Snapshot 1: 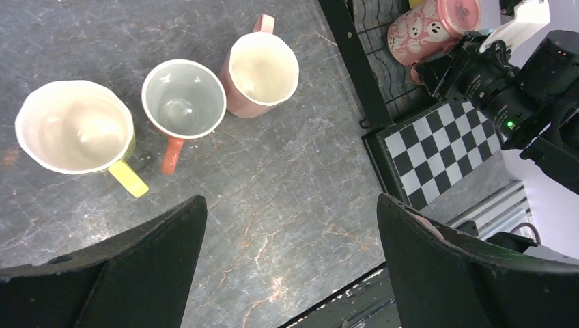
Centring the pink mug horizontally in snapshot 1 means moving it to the left.
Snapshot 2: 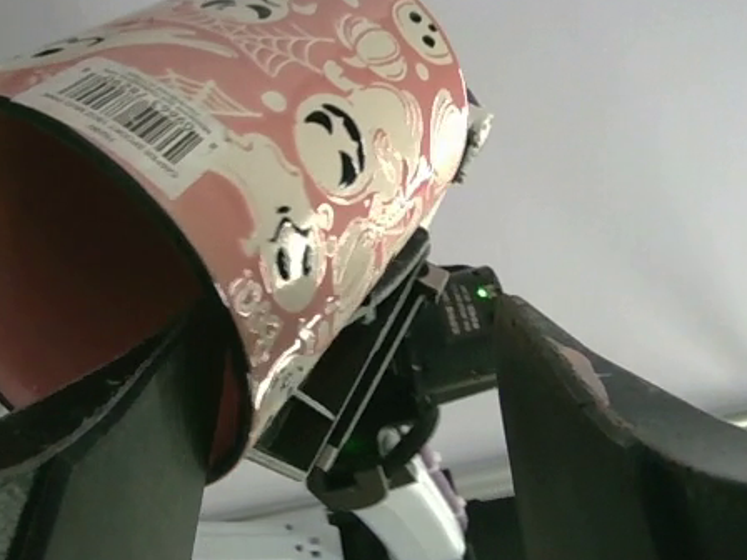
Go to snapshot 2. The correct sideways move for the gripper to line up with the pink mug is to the left.
